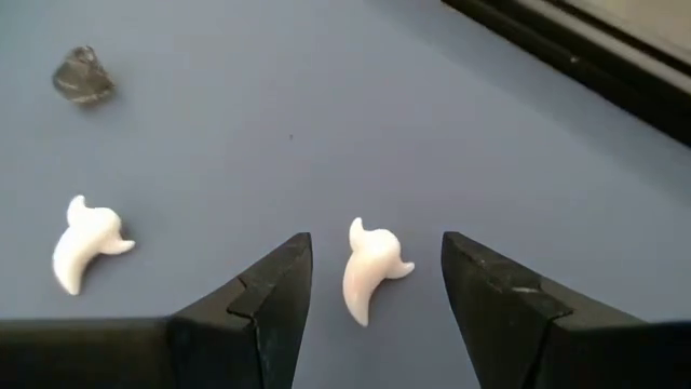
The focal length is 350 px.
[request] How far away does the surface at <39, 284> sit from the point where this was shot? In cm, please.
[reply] 13.0 cm
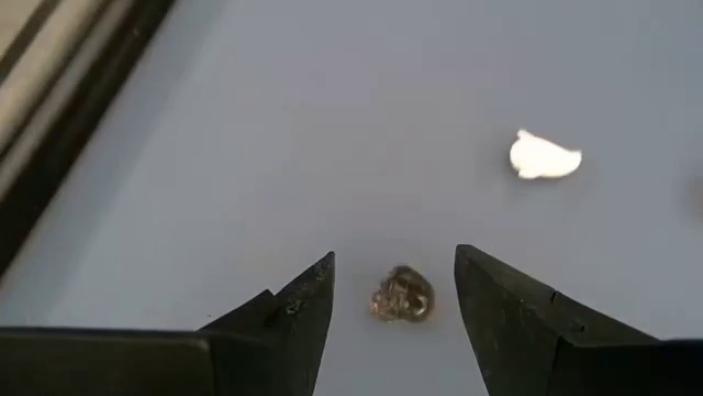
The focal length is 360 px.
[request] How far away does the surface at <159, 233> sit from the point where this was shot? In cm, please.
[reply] 14.8 cm
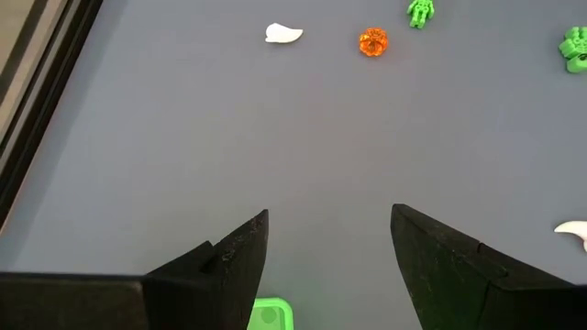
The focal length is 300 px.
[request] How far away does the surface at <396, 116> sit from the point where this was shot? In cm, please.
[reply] 24.1 cm
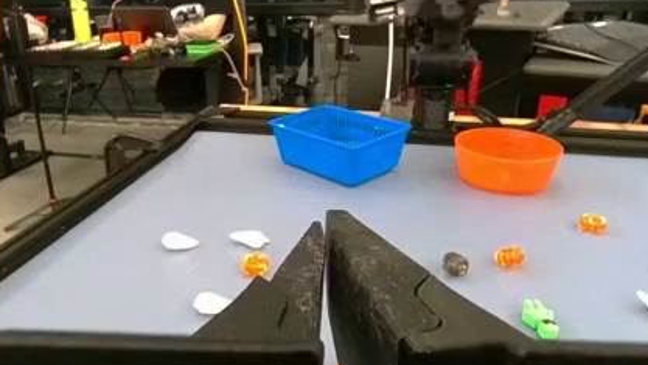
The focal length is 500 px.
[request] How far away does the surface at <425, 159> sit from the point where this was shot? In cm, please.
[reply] 69.1 cm
